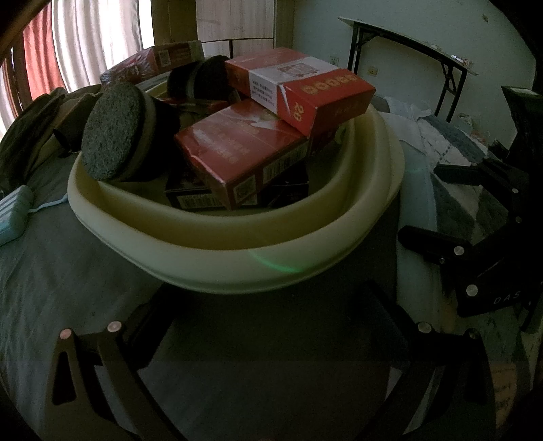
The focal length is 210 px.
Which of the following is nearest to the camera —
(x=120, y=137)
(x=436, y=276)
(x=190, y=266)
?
(x=190, y=266)

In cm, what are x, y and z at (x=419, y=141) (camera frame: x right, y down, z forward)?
(18.2, -9.9, 19.3)

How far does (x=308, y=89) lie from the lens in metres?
0.10

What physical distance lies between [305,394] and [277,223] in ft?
0.36

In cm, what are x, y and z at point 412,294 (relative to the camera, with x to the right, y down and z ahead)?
(11.7, 5.8, 13.6)

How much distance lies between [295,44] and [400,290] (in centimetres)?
212.5

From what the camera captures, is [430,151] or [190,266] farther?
[430,151]

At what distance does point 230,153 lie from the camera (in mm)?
116

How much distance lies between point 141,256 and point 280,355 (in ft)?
0.34

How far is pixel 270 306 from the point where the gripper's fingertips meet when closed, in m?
0.02

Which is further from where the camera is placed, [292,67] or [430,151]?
[430,151]

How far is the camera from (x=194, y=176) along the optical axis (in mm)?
134

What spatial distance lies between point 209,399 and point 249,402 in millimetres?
26

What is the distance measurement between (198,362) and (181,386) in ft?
0.08

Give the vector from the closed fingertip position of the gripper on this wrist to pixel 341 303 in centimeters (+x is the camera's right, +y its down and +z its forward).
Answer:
(5.3, 2.3, 0.9)

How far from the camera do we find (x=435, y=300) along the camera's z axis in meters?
0.13

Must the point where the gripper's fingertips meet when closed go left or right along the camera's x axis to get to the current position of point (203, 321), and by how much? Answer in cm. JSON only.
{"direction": "left", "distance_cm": 4.4}

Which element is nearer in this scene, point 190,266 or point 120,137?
point 190,266

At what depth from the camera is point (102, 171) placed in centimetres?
10.6

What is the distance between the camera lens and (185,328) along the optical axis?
0.406 ft

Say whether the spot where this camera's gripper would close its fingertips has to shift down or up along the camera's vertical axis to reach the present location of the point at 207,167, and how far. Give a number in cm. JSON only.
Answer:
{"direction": "up", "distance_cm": 6.7}

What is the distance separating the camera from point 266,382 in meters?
0.10

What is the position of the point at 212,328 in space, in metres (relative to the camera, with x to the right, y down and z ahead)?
(-0.037, 0.070, 0.125)

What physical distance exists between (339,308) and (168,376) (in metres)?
0.13

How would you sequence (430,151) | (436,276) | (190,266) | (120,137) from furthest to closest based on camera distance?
(430,151)
(436,276)
(120,137)
(190,266)

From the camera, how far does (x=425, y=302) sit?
12.7 cm

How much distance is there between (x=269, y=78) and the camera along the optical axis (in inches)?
4.24
